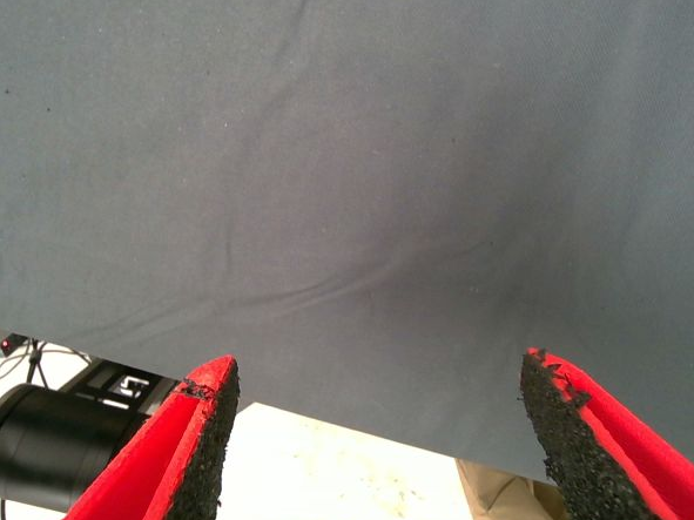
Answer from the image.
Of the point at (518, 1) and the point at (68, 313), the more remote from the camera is the point at (68, 313).
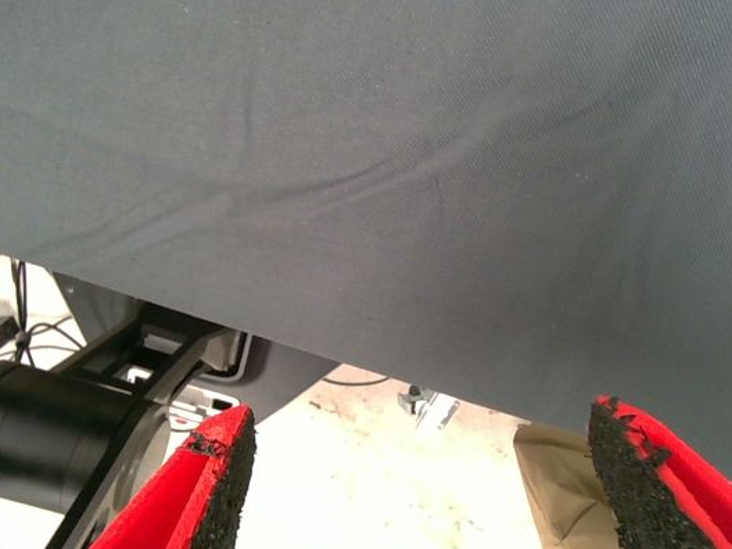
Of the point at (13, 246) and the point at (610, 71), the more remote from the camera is the point at (13, 246).
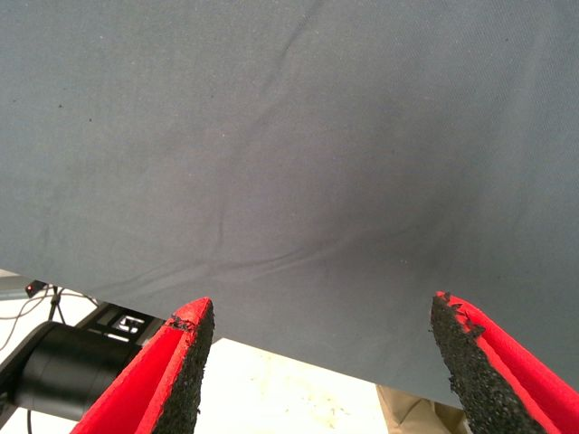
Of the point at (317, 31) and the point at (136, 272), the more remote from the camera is the point at (136, 272).
